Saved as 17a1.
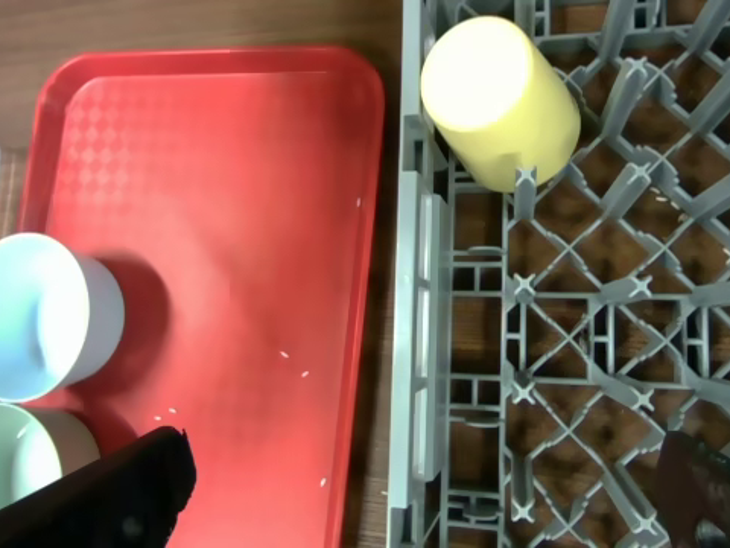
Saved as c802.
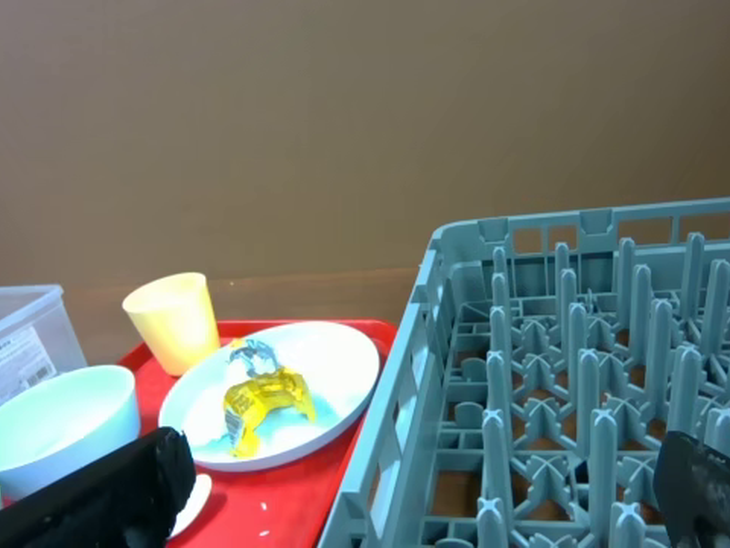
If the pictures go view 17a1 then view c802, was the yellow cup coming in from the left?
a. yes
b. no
b.
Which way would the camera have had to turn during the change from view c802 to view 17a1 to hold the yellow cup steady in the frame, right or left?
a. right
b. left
a.
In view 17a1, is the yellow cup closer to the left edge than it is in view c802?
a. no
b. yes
a.
